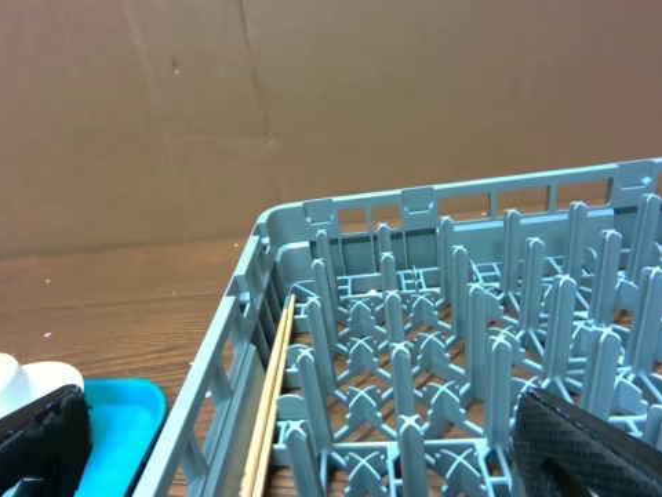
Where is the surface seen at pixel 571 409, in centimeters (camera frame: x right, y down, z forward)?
(4.3, 2.9, 8.4)

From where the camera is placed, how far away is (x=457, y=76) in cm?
54.2

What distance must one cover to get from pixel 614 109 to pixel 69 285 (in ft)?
2.388

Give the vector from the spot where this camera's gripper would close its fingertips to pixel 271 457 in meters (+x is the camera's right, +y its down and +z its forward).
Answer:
(-0.032, 0.101, 0.192)

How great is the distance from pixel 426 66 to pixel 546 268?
27.4 cm

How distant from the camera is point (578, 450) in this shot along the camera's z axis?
0.077m

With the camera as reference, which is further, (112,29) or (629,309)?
(112,29)

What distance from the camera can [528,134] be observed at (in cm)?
56.7

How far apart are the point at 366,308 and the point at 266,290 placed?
0.091 meters

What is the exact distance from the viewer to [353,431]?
324mm

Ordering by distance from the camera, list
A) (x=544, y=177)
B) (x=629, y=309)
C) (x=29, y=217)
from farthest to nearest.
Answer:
(x=29, y=217) → (x=544, y=177) → (x=629, y=309)

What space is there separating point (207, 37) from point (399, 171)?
29.4 centimetres

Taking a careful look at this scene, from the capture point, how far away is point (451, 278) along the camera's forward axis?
15.57 inches

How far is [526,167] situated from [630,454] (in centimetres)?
57.3

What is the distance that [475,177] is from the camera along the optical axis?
1.955 feet

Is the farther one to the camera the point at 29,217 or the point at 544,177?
the point at 29,217

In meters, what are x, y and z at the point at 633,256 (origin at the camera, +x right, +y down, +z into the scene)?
(0.258, 0.006, 0.397)

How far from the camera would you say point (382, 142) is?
583 mm

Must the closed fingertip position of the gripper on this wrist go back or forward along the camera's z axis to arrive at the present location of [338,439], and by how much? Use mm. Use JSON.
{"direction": "forward", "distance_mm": 216}

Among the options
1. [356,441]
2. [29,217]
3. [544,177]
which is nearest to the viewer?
[356,441]

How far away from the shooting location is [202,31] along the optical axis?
1.749ft

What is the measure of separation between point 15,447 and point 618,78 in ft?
2.112

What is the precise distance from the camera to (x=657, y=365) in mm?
334

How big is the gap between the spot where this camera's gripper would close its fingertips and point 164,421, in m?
0.284

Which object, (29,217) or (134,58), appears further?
(29,217)

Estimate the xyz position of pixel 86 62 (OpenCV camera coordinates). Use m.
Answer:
(-0.319, -0.242, 0.557)

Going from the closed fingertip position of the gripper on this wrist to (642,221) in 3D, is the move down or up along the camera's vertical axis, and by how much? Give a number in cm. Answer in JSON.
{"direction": "up", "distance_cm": 5.7}
